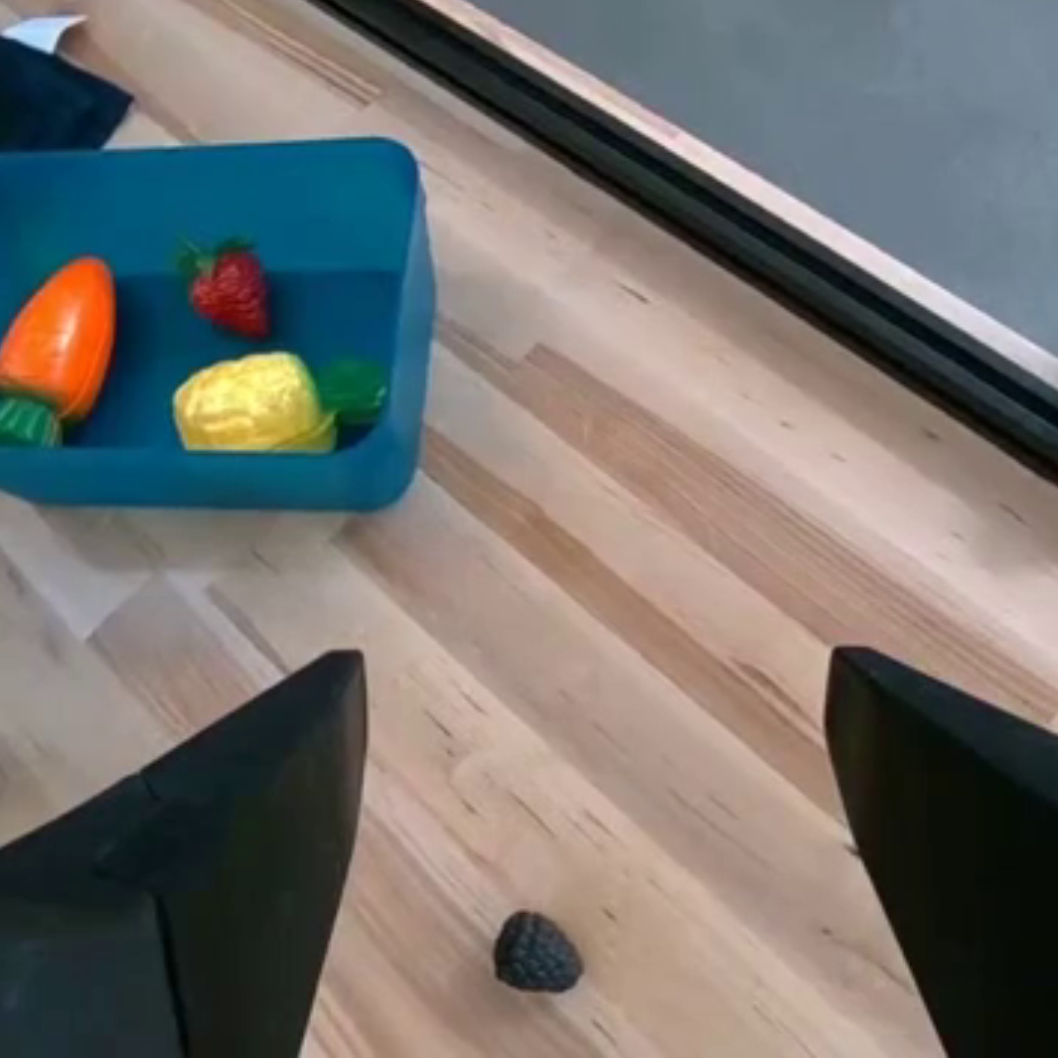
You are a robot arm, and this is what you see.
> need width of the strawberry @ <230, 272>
roughly 0.03 meters
